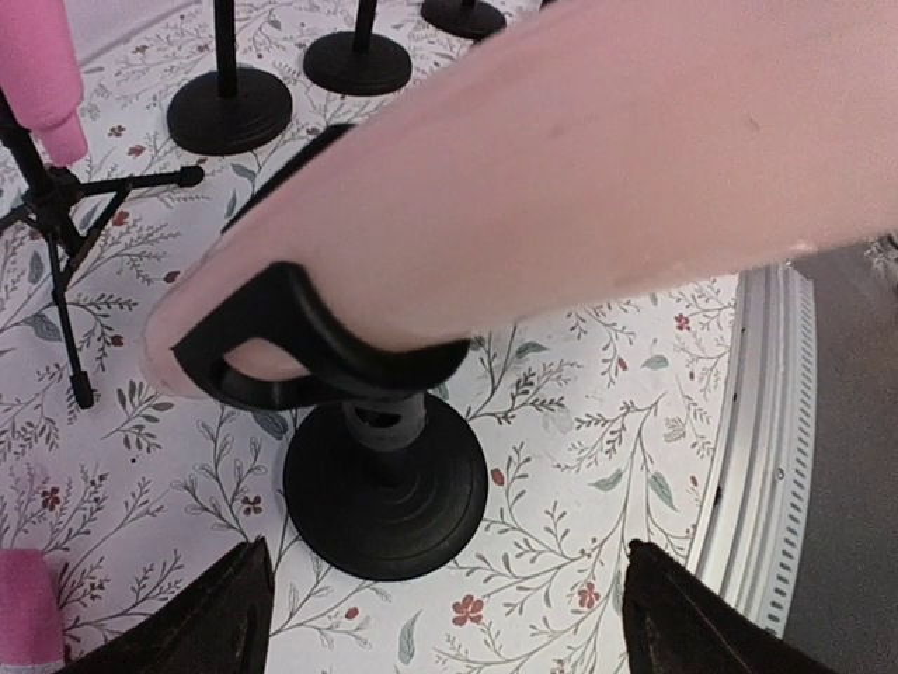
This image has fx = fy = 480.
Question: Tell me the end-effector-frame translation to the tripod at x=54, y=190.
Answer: left: 22.6 cm, up: 7.2 cm and forward: 15.6 cm

